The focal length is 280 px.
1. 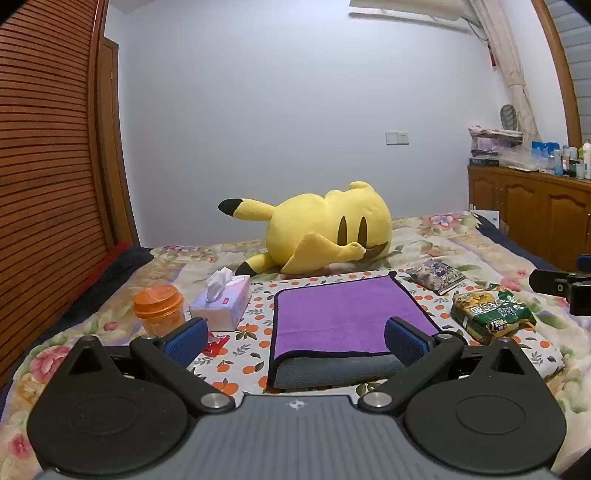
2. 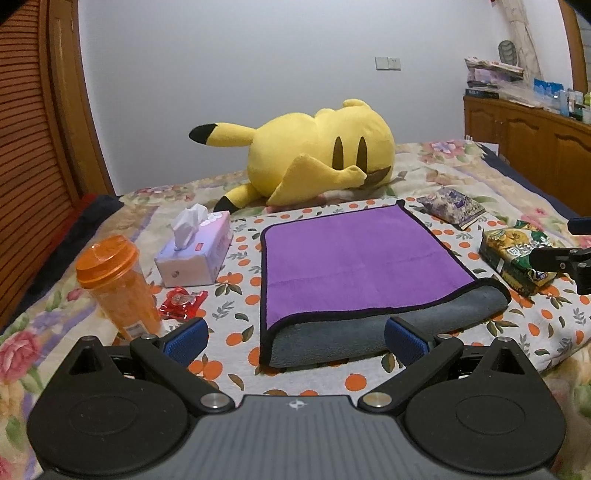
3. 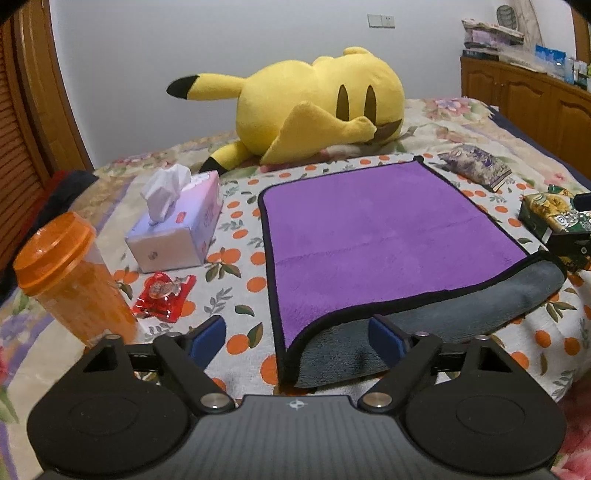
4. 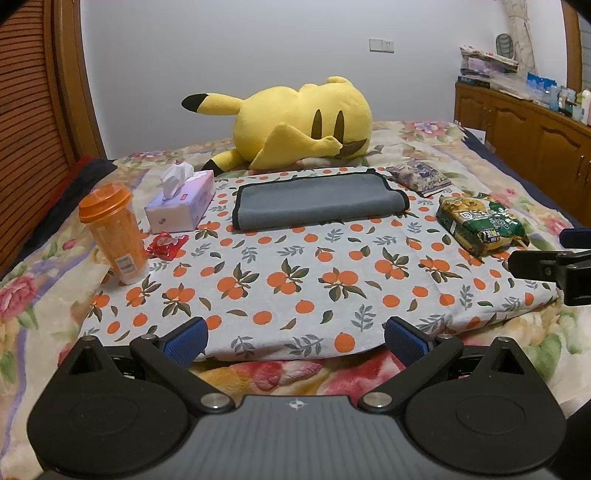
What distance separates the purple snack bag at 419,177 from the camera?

525 mm

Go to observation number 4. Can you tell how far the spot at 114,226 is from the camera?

295 mm

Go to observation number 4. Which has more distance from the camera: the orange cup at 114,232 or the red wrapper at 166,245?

the red wrapper

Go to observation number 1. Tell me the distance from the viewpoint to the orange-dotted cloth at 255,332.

506 mm

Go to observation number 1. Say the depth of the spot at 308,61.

1534 mm

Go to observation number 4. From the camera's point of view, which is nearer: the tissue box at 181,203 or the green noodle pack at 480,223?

the green noodle pack

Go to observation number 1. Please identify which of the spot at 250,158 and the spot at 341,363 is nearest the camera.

the spot at 341,363

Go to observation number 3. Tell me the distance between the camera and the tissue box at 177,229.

278 mm

